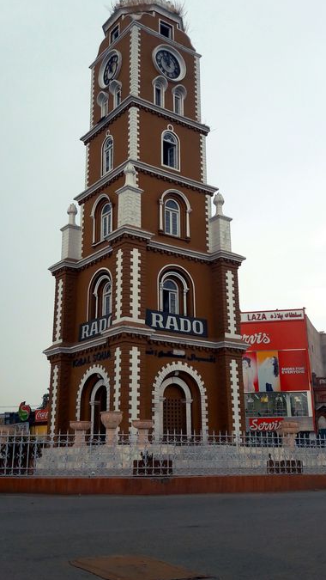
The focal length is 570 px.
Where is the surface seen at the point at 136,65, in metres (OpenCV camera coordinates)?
(-1.43, -12.23, 31.06)

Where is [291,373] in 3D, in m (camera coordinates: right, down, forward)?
(12.61, 8.17, 56.68)

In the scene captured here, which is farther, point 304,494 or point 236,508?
point 304,494

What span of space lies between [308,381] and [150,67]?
35.2 metres

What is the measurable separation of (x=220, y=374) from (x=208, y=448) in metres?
7.45

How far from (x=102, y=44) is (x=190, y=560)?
34661mm

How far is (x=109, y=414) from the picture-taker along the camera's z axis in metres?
19.5

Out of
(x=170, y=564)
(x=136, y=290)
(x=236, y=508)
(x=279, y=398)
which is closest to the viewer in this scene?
(x=170, y=564)

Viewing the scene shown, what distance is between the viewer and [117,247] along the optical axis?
1061 inches

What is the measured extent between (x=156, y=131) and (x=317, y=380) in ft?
117

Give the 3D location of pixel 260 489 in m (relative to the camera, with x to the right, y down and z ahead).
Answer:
(2.88, 5.89, 17.14)

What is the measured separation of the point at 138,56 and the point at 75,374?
1753 centimetres

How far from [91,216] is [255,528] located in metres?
24.4

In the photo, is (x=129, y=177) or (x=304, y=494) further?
(x=129, y=177)

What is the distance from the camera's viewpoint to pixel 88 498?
46.2ft

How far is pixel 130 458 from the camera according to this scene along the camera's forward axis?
17464mm

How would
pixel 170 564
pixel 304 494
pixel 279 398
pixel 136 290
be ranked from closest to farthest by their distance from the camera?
pixel 170 564, pixel 304 494, pixel 136 290, pixel 279 398

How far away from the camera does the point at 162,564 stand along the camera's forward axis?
595 cm

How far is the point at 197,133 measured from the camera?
3268 centimetres

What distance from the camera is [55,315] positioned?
101 ft

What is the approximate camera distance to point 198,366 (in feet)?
91.4

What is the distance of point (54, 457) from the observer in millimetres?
17252

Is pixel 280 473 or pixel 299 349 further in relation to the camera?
pixel 299 349
